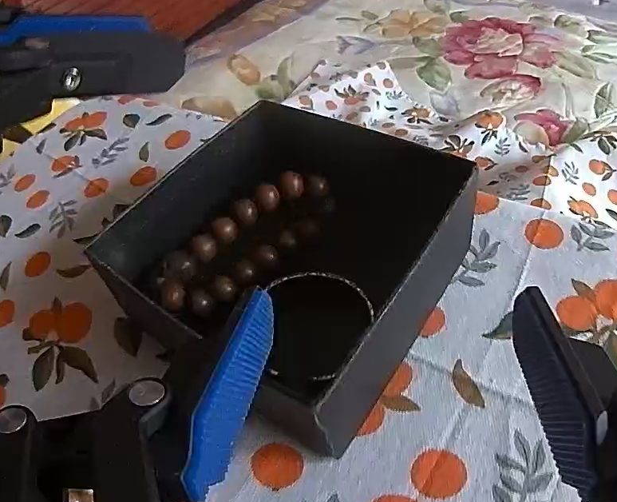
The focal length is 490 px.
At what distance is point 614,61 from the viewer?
2.748 ft

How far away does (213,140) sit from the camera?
0.24 metres

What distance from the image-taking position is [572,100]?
772 mm

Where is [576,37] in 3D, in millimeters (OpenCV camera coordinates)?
(604, -478, 921)

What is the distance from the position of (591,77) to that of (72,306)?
95.6 centimetres

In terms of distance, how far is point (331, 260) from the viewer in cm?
24.3

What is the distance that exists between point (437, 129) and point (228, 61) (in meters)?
0.42

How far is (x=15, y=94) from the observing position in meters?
0.09

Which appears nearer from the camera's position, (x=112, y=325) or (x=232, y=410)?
(x=232, y=410)

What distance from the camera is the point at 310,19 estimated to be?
1027mm

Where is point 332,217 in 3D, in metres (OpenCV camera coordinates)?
(0.013, -0.018, 0.260)

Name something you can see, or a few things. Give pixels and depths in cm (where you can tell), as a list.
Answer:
- box [418,242]
- beads [235,242]: 26.0 cm

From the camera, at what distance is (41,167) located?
35.8 cm

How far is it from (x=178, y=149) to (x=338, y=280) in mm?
177

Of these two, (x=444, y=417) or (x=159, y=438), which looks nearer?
(x=159, y=438)

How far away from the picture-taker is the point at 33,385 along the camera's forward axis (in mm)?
223

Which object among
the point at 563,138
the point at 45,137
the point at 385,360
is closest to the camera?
the point at 385,360

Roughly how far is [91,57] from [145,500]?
0.11 meters
